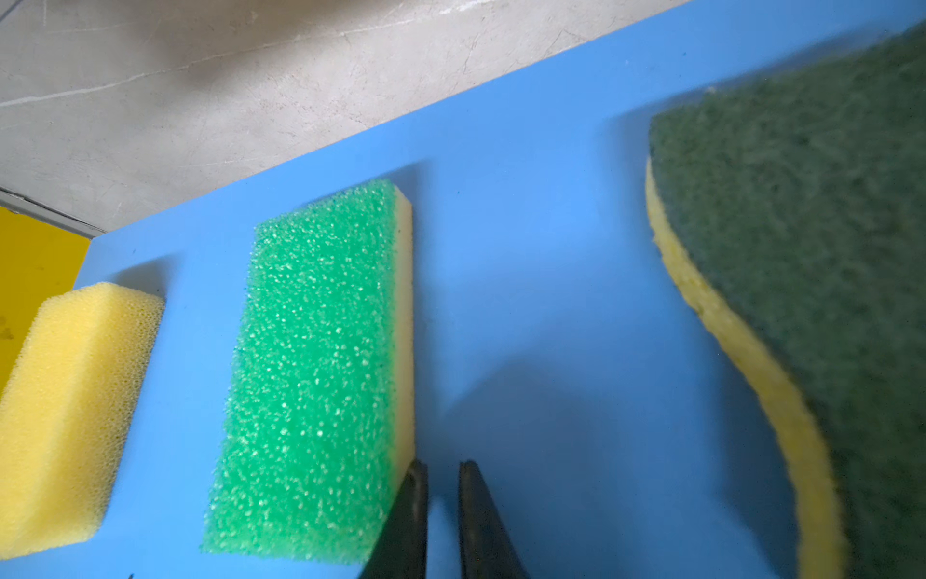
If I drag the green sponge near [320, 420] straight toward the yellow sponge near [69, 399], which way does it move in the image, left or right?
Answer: left
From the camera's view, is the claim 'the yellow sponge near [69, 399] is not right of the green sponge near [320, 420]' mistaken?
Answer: no
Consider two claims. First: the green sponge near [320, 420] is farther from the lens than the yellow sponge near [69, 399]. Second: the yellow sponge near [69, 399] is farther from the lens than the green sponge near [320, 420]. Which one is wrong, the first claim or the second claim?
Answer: the first claim
